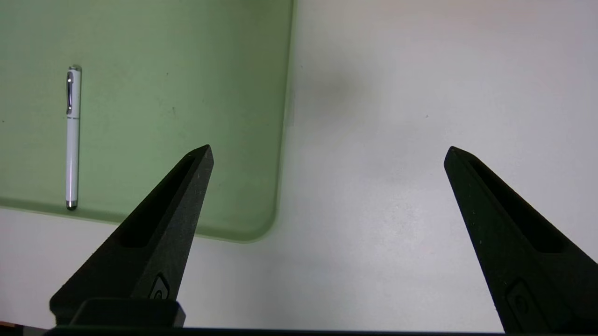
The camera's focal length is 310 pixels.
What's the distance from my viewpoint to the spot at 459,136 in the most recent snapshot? 0.264 m.
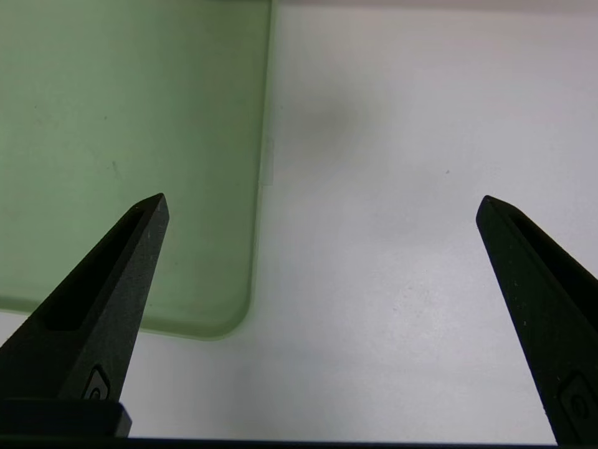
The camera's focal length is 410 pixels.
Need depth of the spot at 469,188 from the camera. 0.273 m.
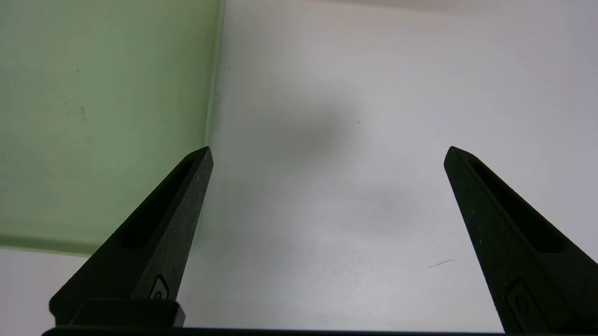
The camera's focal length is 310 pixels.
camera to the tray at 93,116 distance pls 0.248 m.
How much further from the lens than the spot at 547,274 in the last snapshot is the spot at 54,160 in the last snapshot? 0.174 m.
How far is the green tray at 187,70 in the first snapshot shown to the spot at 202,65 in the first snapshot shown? 0.015 m.
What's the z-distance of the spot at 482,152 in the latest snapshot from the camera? 0.260 m.
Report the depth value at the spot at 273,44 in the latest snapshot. 0.259 m.
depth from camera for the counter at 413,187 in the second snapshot 0.275 m.
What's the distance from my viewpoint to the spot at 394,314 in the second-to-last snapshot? 0.281 m.
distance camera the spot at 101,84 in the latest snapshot 0.250 m.
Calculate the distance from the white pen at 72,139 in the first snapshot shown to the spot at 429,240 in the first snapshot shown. 0.350 m.
